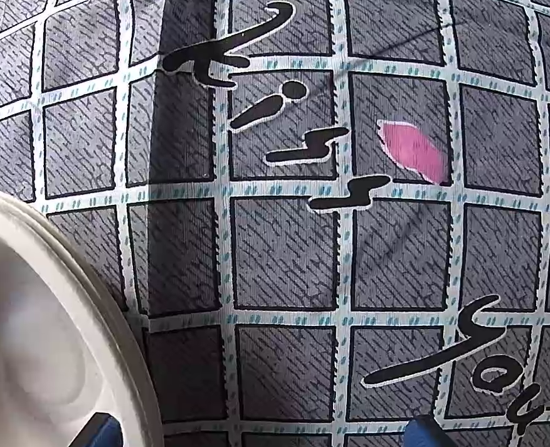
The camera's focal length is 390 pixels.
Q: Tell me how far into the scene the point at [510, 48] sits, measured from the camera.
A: 0.167 meters.
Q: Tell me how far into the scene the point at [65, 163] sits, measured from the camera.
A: 0.184 meters.
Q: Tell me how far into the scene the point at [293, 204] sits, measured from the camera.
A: 0.181 meters.
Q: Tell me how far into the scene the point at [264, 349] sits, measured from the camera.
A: 0.184 meters.
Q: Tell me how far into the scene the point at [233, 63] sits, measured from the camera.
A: 0.180 meters.
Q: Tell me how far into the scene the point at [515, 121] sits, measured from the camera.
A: 0.171 meters.
